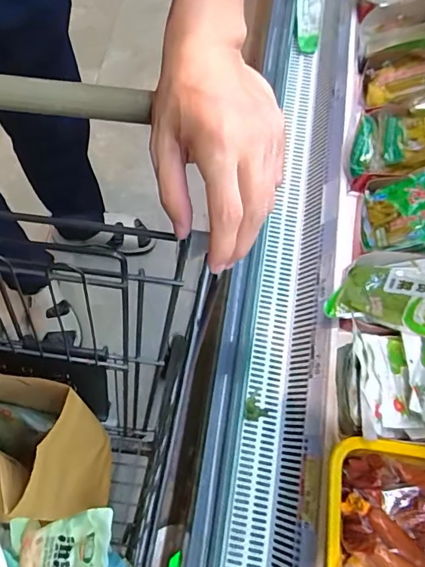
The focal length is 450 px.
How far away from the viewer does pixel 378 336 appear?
2.264ft

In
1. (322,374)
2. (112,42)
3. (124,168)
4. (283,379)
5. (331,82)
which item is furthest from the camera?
(112,42)

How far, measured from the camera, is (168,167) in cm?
31.1

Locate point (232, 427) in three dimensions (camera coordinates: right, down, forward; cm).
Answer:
(3.0, 25.4, 82.6)

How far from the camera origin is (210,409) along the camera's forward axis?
2.817 feet

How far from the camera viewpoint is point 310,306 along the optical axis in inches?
33.31

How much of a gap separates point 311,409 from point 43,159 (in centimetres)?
66.4

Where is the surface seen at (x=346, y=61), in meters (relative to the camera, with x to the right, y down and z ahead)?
(0.274, -0.466, 0.974)

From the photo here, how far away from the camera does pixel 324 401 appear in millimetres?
742

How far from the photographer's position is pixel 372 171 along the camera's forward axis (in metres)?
0.835

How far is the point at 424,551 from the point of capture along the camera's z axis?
63.4 cm

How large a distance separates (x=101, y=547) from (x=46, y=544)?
94 mm

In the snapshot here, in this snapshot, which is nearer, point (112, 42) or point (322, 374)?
point (322, 374)

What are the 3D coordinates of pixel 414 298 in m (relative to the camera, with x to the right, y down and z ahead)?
(0.290, 0.020, 0.707)

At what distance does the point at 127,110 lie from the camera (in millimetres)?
341

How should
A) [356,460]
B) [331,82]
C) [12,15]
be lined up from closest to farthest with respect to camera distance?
[12,15], [356,460], [331,82]

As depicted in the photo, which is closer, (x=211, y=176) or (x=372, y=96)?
(x=211, y=176)

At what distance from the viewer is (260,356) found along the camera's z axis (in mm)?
857

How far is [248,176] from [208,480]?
65.2cm

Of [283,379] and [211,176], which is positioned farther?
[283,379]

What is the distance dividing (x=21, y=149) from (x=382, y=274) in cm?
68.6

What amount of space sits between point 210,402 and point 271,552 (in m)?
0.253

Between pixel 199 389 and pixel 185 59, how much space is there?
0.688 metres
